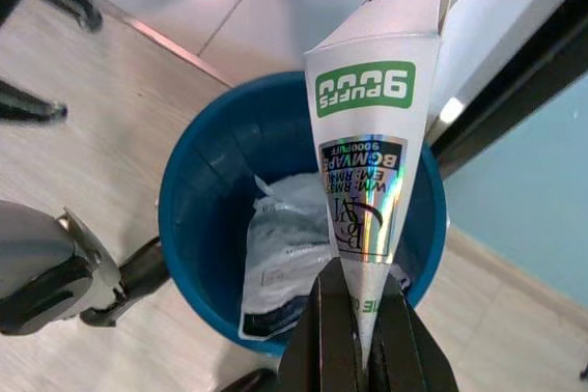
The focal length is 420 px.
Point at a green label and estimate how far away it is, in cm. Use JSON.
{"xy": [376, 83], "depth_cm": 7.5}
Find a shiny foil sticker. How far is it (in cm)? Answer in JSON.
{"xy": [363, 164], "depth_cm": 7.5}
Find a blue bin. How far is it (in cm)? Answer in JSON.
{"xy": [252, 132], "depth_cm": 51.3}
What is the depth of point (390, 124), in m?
0.07
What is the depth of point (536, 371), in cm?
69.4
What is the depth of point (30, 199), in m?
0.71
